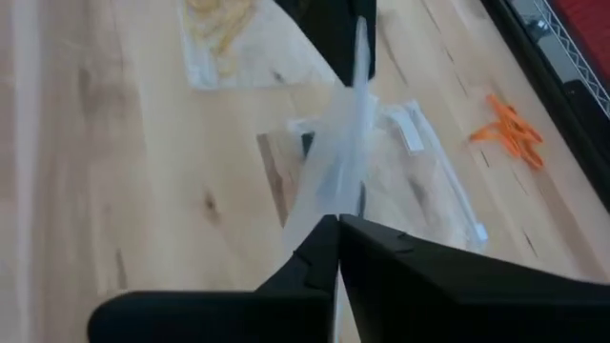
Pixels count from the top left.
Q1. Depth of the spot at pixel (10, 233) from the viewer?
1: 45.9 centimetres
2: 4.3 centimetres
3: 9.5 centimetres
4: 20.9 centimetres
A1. 4: 20.9 centimetres

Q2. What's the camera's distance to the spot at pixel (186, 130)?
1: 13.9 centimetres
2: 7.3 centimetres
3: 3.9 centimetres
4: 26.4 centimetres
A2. 4: 26.4 centimetres

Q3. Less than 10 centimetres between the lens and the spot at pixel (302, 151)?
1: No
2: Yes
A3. 1: No

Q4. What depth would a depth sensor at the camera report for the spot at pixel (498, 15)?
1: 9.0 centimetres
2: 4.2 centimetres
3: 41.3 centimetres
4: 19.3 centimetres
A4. 3: 41.3 centimetres

